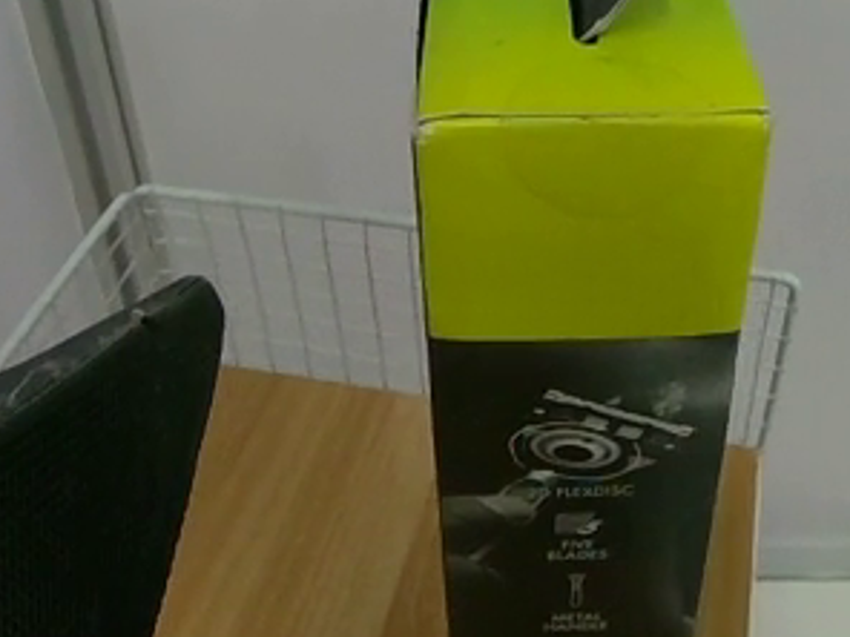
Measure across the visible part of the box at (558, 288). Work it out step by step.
Real size ≈ 5.2 cm
Edges: (425, 296), (746, 277)
Apparent size = √((746 − 425)² + (296 − 277)²) = 322 px
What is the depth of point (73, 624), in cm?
10.4
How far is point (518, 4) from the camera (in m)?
0.191
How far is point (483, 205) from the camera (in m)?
0.173
